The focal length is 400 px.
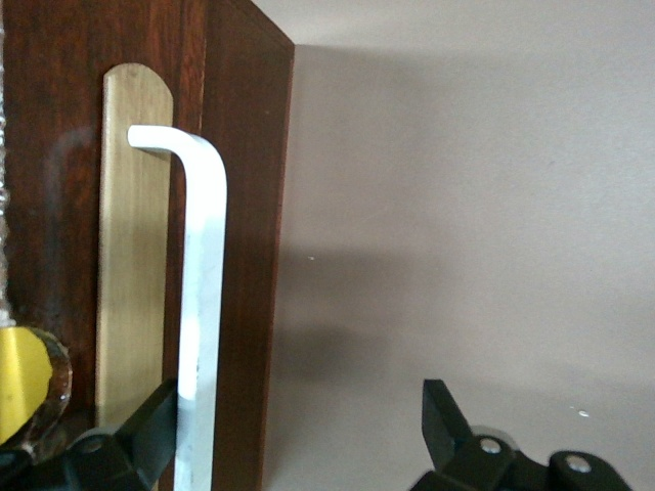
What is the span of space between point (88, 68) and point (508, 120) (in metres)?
0.212

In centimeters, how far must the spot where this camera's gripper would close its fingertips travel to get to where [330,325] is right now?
11.7

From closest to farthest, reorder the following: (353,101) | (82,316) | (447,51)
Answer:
(82,316) < (447,51) < (353,101)

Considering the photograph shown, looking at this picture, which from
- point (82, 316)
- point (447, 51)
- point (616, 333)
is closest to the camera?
point (82, 316)

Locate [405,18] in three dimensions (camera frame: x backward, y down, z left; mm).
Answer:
(-250, -147, -48)

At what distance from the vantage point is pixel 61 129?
126 mm

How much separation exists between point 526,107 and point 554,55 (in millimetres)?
31

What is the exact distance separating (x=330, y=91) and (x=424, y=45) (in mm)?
67

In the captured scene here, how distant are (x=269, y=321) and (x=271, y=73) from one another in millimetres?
169

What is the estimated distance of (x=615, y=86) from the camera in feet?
0.702

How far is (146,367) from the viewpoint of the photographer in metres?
0.155

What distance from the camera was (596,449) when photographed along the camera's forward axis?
0.227 metres

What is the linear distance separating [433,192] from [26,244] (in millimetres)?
208

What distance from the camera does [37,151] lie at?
121 mm

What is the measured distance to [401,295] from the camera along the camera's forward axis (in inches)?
10.30

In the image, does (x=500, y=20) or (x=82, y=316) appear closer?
(x=82, y=316)

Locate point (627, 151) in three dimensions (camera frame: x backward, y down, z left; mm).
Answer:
(-214, -53, -161)

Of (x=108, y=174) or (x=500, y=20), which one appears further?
(x=500, y=20)

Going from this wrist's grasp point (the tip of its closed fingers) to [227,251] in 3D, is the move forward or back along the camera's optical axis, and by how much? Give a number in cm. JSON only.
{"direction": "forward", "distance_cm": 5.9}

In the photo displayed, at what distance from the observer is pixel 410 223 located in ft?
0.842

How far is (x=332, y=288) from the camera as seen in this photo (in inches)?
10.97

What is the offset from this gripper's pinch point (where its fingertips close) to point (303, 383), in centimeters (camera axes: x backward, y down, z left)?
(-12.7, 3.6, 1.0)

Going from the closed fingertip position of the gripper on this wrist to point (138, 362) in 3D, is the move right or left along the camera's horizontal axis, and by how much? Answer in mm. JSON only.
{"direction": "left", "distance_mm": 63}

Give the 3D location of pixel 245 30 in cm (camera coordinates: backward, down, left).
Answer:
(-21.3, -11.9, 4.6)

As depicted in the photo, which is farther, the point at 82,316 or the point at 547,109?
the point at 547,109

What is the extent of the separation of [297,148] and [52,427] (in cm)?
21.2

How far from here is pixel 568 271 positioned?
22.7cm
